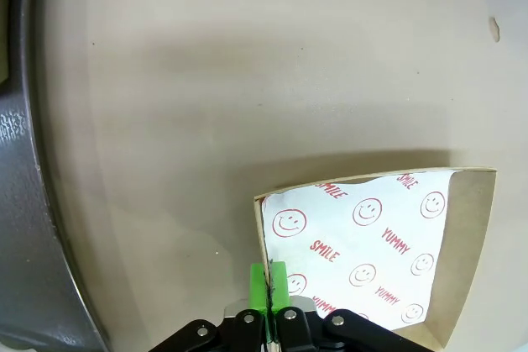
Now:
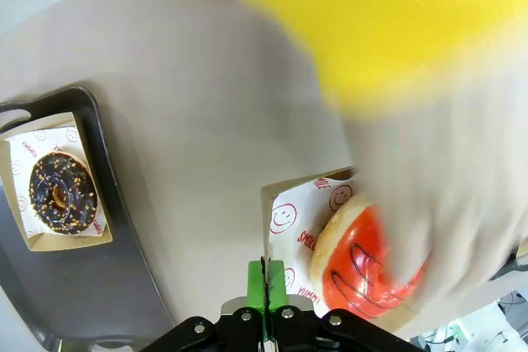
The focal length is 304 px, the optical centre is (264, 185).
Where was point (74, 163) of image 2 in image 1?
out of view
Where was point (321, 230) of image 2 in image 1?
moved
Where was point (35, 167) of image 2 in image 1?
out of view
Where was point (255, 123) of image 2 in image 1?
out of view
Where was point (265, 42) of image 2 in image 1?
out of view
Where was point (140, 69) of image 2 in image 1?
out of view
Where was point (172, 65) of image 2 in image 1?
out of view
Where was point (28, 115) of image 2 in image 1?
out of view
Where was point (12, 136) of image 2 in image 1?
out of view
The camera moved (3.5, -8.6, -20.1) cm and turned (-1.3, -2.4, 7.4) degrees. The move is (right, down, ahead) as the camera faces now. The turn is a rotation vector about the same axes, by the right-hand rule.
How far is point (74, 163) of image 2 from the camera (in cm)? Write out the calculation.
In image 1: out of view, so can't triangulate
Depth ≈ 26.8 cm
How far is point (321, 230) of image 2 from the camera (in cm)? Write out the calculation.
In image 1: it moved, so can't triangulate
Depth ≈ 15.9 cm
